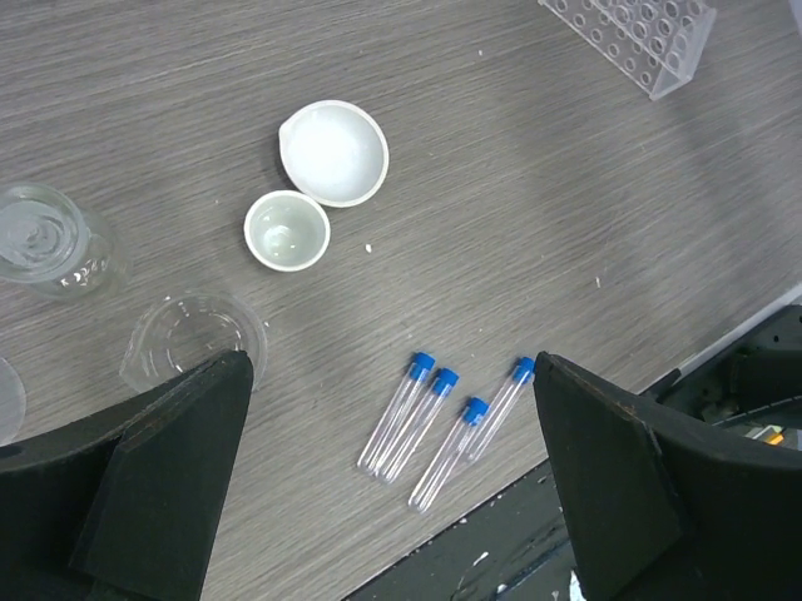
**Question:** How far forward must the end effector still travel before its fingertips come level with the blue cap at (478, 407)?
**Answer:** 7.5 centimetres

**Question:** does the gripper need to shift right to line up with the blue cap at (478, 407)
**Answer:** yes

